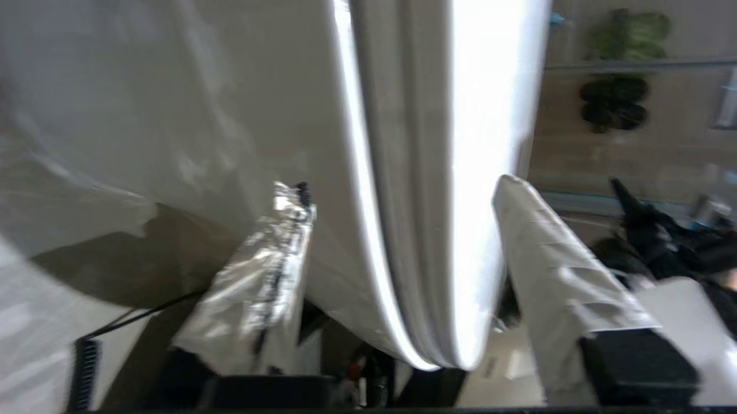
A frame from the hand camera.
Question: Which sits further from the lens, the spot at (90, 253) or the spot at (652, 296)?
Answer: The spot at (90, 253)

